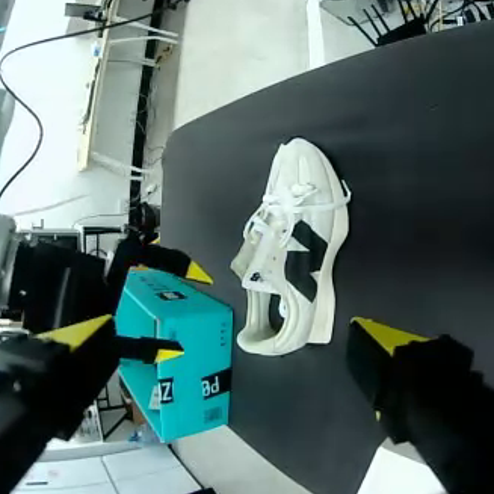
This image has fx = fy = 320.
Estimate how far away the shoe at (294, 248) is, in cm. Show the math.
Actual size: about 11.6 cm
Edges: (245, 241), (335, 255)
Apparent size = sqrt((335 - 245)^2 + (255 - 241)^2) = 91 px
Distance from the camera = focal length * actual size / apparent size = 320 * 11.6 / 91 = 40.8 cm
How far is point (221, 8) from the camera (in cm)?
219.0
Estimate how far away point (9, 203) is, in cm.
261.4
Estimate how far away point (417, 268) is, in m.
0.30
